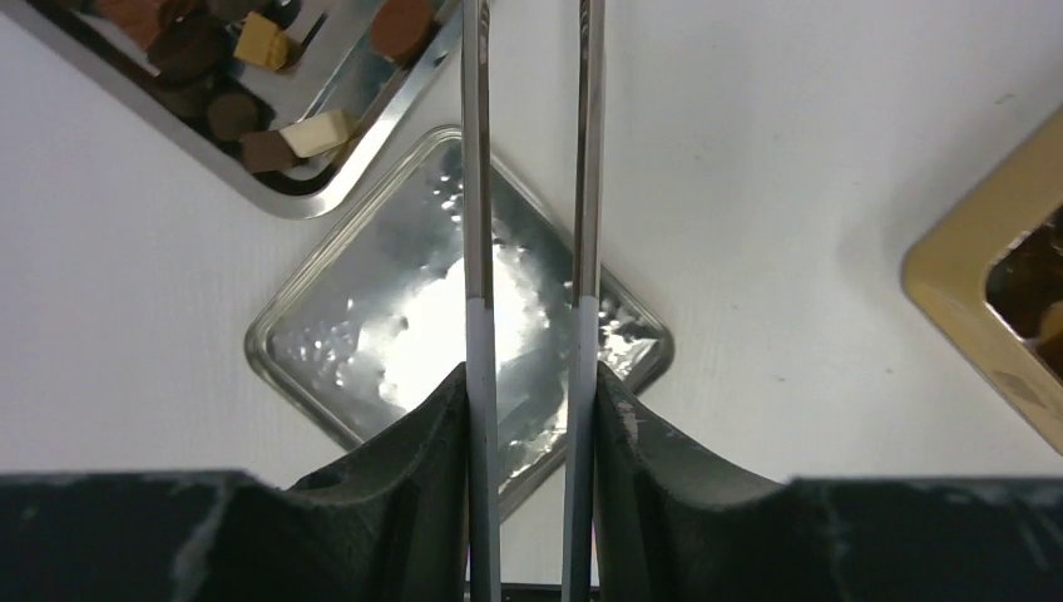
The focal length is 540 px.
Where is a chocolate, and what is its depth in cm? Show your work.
Location: (400, 30)
Edges: (370, 32), (430, 32)
Apparent size = 430 - 370 = 60 px
Actual size ~ 3.0 cm
Depth = focal length * actual size / apparent size = 540 * 3.0 / 60 = 27.0 cm
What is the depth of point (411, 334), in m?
0.312
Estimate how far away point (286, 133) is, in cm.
27.0
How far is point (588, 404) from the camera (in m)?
0.121
